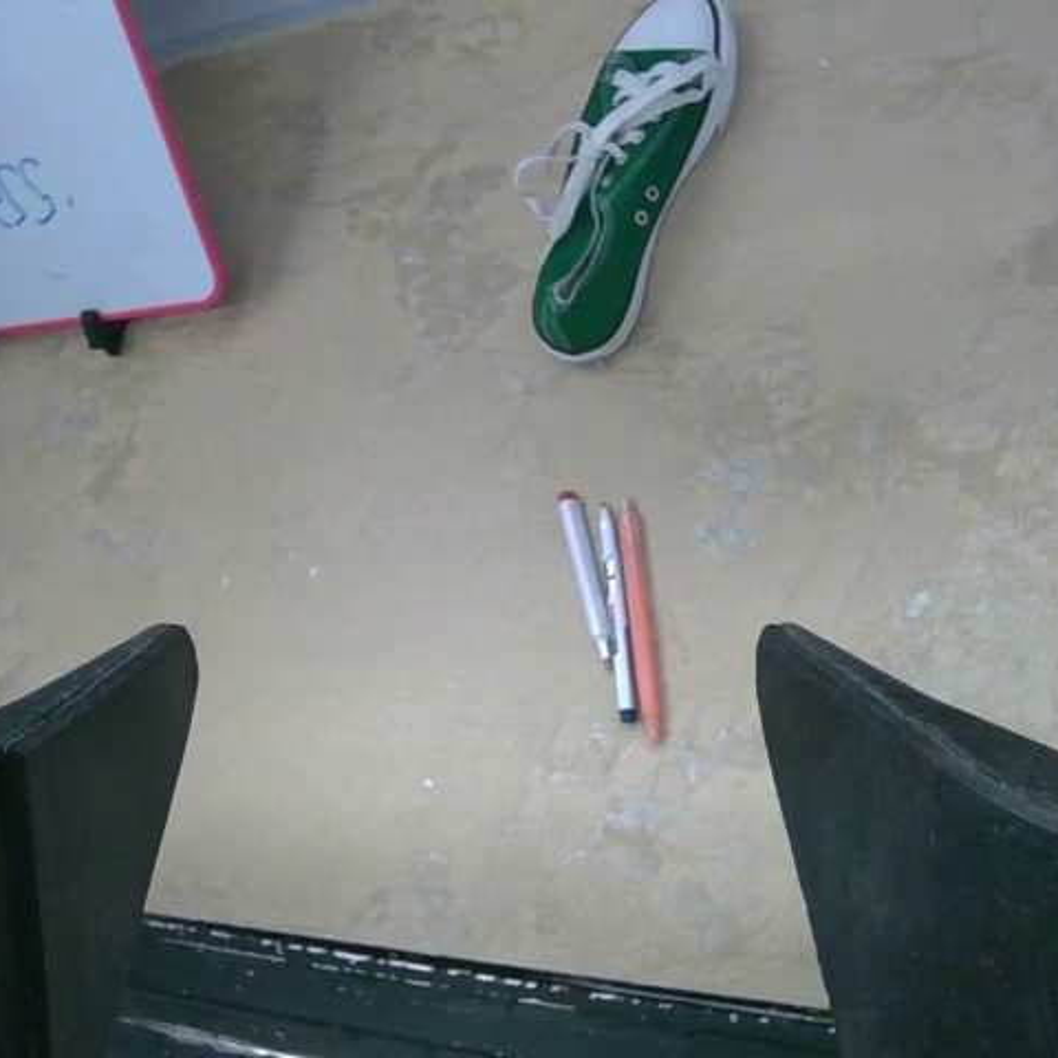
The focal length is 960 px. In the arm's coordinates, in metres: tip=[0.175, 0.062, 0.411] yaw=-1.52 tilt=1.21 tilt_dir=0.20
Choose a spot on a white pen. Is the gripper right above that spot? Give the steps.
White pen: at (611, 534)
Going straight down, the gripper lands at: (759, 774)
Gap right in the picture ≈ -0.074 m
Gap up in the picture ≈ 0.141 m
Picture right, in the arm's axes = (cos(yaw), sin(yaw)) = (cos(-1.52), sin(-1.52)) = (0.051, -0.999)
Picture up, in the arm's axes = (-sin(yaw), cos(yaw)) = (0.999, 0.051)
Move = gap right · picture right + gap up · picture up = -0.074 · (0.051, -0.999) + 0.141 · (0.999, 0.051) = (0.137, 0.081) m
Goal = tip + move = (0.175, 0.062) + (0.137, 0.081) = (0.312, 0.143) m
Distance to move = √(0.137² + 0.081²) = 0.159 m
Lined up (within 0.02 m)? 0.159 ≥ 0.02, so no
